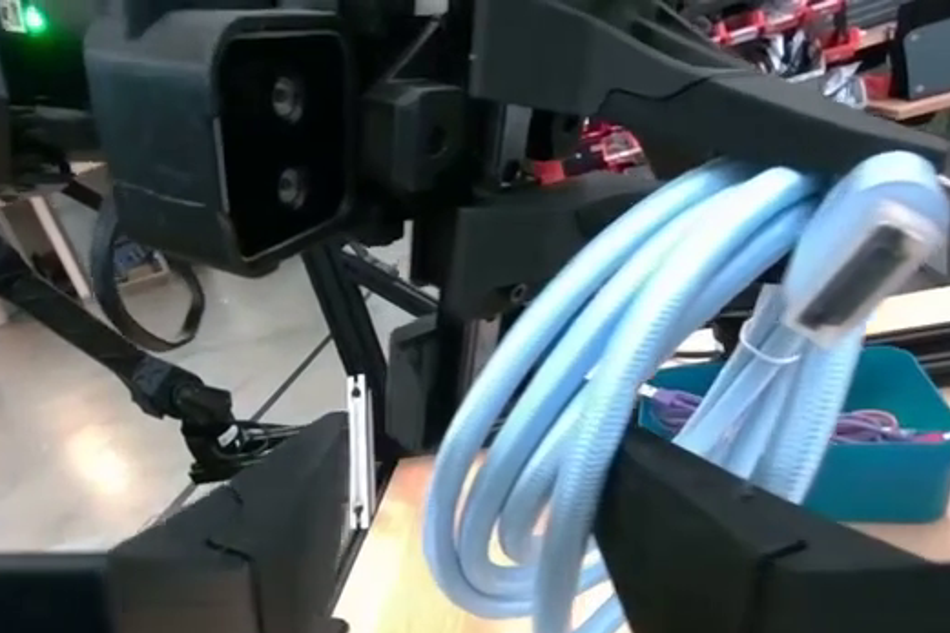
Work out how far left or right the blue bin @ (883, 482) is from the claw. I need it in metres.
0.293 m right
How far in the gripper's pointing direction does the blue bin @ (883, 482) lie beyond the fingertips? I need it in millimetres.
about 215 mm
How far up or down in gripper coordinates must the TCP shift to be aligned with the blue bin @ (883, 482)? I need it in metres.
0.163 m down
